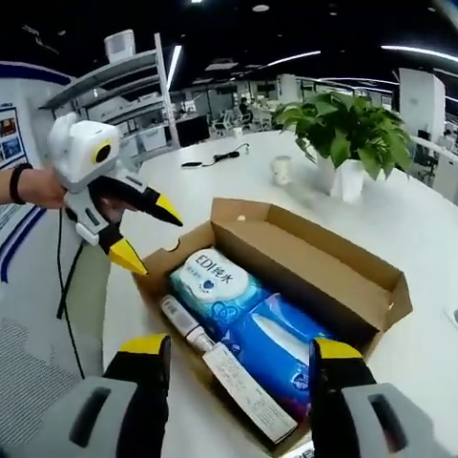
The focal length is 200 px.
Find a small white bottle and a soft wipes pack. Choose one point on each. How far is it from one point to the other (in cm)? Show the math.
Small white bottle: pixel (176, 314), depth ≈ 26.3 cm
Soft wipes pack: pixel (219, 291), depth ≈ 24.7 cm
Offset in the image plane ≈ 7.5 cm
Depth offset = 26.3 - 24.7 = 1.6 cm
Distance = √(offset in the image plane² + depth offset²) = √(7.5² + 1.6²) = 7.7 cm
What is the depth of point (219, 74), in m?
4.416
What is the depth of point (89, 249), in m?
1.891
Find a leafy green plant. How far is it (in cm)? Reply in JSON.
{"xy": [342, 126], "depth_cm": 36.0}
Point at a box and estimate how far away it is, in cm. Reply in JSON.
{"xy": [340, 283], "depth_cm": 23.3}
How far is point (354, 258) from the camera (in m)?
0.300
